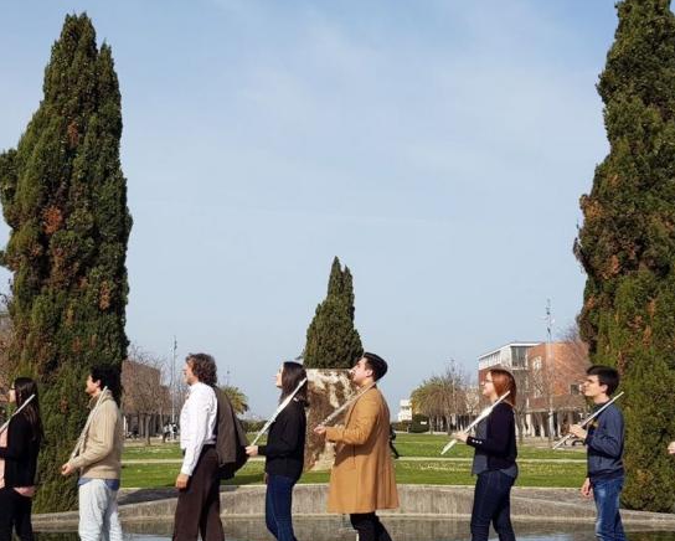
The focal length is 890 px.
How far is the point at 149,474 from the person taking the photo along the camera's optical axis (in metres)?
24.3

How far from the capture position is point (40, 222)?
18.4 m

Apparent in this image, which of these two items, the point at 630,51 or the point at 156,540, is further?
the point at 630,51

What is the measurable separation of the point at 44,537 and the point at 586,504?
9.43 metres

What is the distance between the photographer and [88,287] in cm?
1847

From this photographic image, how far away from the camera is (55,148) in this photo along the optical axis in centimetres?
1873

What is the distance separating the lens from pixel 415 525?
15.3m

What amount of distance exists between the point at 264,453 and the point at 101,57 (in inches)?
594

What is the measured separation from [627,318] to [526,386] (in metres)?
57.6

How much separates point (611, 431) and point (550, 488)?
493 inches

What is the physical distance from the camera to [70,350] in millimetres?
18028

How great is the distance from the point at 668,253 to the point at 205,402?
12.9 m

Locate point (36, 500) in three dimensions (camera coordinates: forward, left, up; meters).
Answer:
(17.06, 5.87, -4.50)

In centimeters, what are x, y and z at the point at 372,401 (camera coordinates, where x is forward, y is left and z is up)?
(676, -27, -101)

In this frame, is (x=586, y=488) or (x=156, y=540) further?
(x=156, y=540)

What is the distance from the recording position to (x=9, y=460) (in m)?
7.04

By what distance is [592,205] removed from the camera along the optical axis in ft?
59.3

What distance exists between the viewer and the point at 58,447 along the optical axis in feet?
57.1

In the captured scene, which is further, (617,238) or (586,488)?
(617,238)

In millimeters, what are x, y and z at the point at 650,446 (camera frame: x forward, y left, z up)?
(16400, -5844, -3280)

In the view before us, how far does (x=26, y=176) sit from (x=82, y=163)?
3.87ft

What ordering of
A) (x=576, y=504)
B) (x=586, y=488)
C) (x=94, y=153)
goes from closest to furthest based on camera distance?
1. (x=586, y=488)
2. (x=576, y=504)
3. (x=94, y=153)

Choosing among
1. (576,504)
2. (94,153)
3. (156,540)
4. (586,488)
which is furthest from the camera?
(94,153)
